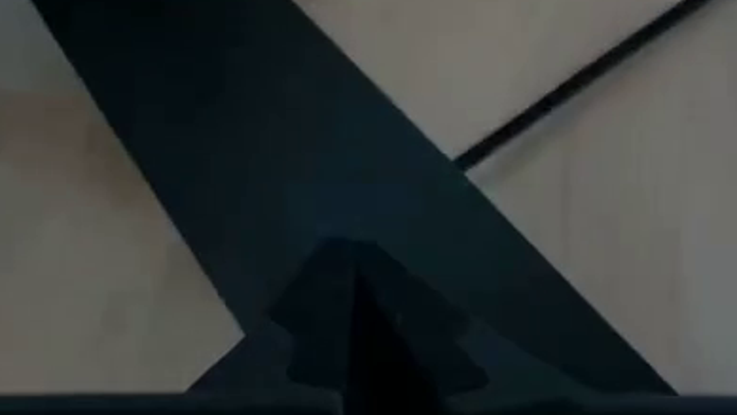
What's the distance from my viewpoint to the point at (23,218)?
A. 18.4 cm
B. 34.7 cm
A.
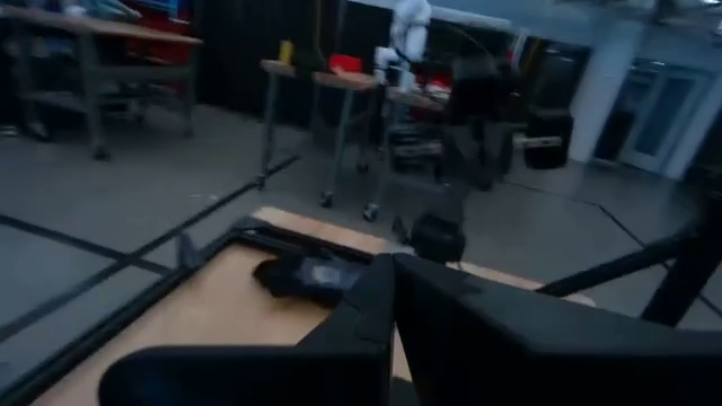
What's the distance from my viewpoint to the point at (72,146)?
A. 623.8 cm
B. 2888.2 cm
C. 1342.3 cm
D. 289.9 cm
D.
